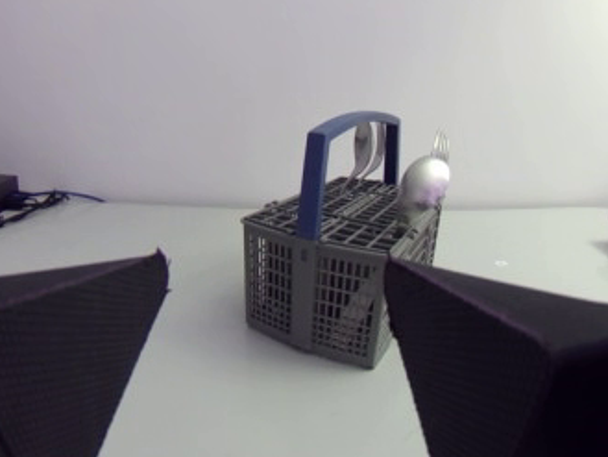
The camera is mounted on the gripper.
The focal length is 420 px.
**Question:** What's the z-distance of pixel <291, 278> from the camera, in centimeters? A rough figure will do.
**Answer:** It's about 37 centimeters away.

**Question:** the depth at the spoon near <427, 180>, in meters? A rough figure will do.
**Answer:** Its depth is about 0.39 meters.

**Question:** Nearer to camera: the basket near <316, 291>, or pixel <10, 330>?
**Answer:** Pixel <10, 330> is closer to the camera.

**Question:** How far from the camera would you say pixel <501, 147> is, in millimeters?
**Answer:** The depth is 818 millimeters.

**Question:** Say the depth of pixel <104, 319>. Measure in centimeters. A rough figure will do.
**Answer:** I'd estimate 7 centimeters.

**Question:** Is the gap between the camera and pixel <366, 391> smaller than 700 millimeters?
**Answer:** Yes.

